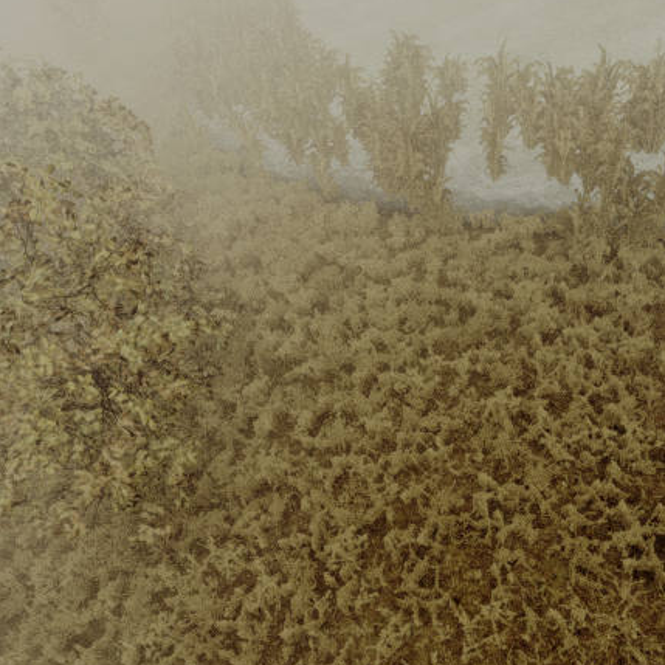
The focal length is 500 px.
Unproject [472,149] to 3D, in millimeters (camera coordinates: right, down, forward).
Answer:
(3551, -4636, 12107)

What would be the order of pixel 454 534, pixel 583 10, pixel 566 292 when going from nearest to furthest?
pixel 454 534
pixel 566 292
pixel 583 10

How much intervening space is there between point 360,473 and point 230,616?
8.17ft

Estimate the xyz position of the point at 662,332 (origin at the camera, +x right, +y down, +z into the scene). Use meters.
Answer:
(5.28, -0.01, 7.53)

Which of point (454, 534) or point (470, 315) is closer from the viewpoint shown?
point (454, 534)

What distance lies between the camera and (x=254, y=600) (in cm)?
688

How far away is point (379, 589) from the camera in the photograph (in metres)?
6.62

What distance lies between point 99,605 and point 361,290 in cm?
648

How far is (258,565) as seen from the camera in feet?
23.0

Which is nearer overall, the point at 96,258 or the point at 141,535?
the point at 96,258

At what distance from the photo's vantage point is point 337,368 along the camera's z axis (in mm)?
8558

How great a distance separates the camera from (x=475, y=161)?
38.4 feet

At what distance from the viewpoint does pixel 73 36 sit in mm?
20993

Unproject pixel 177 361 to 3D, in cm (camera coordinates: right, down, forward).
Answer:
(-210, 39, 703)

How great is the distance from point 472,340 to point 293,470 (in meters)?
3.60

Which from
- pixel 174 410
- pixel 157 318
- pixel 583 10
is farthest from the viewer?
pixel 583 10

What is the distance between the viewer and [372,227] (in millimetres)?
10472

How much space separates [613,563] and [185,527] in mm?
5888

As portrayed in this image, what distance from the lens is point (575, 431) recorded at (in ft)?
22.4

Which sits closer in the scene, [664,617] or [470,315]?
[664,617]

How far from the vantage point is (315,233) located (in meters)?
11.0

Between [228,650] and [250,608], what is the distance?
0.58m
